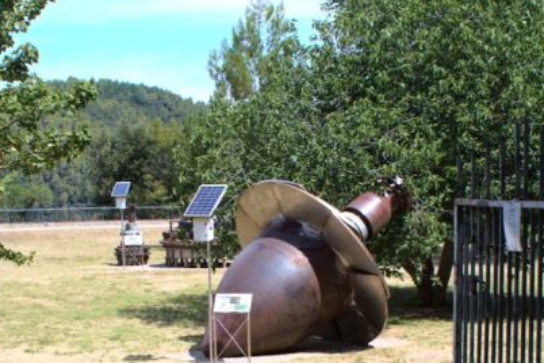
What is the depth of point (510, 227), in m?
6.113
